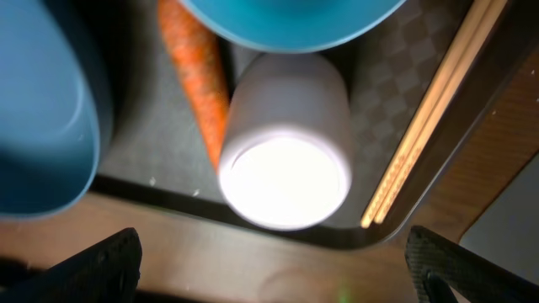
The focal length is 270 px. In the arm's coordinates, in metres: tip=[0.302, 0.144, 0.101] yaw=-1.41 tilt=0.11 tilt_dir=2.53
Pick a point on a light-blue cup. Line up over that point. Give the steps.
Light-blue cup: at (270, 25)
Going straight down, the gripper lands at: (272, 199)
Offset right in the image ≈ -0.005 m
Offset up in the image ≈ 0.066 m
Image right, in the arm's axes = (cos(yaw), sin(yaw)) = (cos(-1.41), sin(-1.41)) = (0.160, -0.987)
Image up, in the arm's axes = (-sin(yaw), cos(yaw)) = (0.987, 0.160)
Move = offset right × image right + offset up × image up = -0.005 × (0.160, -0.987) + 0.066 × (0.987, 0.160) = (0.064, 0.015) m
Goal = tip + move = (0.302, 0.144) + (0.064, 0.015) = (0.366, 0.159) m
Distance to move = √(0.064² + 0.015²) = 0.066 m
Already lined up (within 0.02 m)? 0.066 ≥ 0.02, so no
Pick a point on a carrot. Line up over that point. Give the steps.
Carrot: at (189, 40)
Going straight down, the gripper lands at: (272, 199)
Offset right in the image ≈ -0.047 m
Offset up in the image ≈ 0.057 m
Image right, in the arm's axes = (cos(yaw), sin(yaw)) = (cos(-1.41), sin(-1.41)) = (0.160, -0.987)
Image up, in the arm's axes = (-sin(yaw), cos(yaw)) = (0.987, 0.160)
Move = offset right × image right + offset up × image up = -0.047 × (0.160, -0.987) + 0.057 × (0.987, 0.160) = (0.049, 0.056) m
Goal = tip + move = (0.302, 0.144) + (0.049, 0.056) = (0.351, 0.200) m
Distance to move = √(0.049² + 0.056²) = 0.074 m
Already lined up (within 0.02 m)? 0.074 ≥ 0.02, so no
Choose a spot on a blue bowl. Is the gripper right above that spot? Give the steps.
Blue bowl: at (55, 98)
Going straight down, the gripper lands at: (272, 199)
Offset right in the image ≈ -0.164 m
Offset up in the image ≈ 0.012 m
Image right, in the arm's axes = (cos(yaw), sin(yaw)) = (cos(-1.41), sin(-1.41)) = (0.160, -0.987)
Image up, in the arm's axes = (-sin(yaw), cos(yaw)) = (0.987, 0.160)
Move = offset right × image right + offset up × image up = -0.164 × (0.160, -0.987) + 0.012 × (0.987, 0.160) = (-0.014, 0.164) m
Goal = tip + move = (0.302, 0.144) + (-0.014, 0.164) = (0.288, 0.308) m
Distance to move = √((-0.014)² + 0.164²) = 0.165 m
Lined up (within 0.02 m)? 0.165 ≥ 0.02, so no
